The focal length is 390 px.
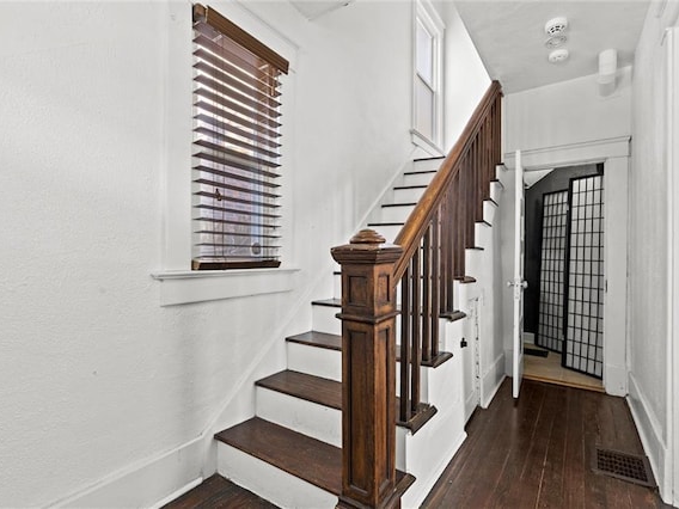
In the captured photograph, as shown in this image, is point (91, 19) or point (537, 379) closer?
point (91, 19)

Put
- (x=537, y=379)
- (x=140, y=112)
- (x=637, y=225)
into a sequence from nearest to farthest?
1. (x=140, y=112)
2. (x=637, y=225)
3. (x=537, y=379)

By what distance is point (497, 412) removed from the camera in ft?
8.81

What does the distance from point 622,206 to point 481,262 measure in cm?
135

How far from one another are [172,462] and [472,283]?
6.17 ft

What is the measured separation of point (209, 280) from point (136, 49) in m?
1.02

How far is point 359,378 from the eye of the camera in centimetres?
138

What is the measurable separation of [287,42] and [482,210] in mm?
1667

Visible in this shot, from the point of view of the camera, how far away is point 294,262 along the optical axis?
96.1 inches

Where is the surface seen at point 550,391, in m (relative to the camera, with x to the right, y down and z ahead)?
(1.70, 1.10, 3.10)

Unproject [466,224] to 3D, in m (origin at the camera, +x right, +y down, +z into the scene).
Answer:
(0.83, -0.20, 2.53)

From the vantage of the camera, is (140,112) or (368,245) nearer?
(368,245)

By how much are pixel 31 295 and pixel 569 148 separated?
3.64 meters

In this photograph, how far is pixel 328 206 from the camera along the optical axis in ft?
9.07

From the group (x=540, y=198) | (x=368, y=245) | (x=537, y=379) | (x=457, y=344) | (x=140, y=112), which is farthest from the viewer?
(x=540, y=198)

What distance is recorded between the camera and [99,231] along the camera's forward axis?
1542 millimetres

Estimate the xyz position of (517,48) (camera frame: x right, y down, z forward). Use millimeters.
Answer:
(1280, -1484, 2776)

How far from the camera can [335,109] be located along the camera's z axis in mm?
2822

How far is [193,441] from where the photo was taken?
1872 millimetres

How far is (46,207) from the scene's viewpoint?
1.40 meters

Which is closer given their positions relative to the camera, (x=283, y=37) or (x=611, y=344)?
(x=283, y=37)

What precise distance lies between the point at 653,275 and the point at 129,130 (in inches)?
107

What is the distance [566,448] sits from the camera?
2178mm
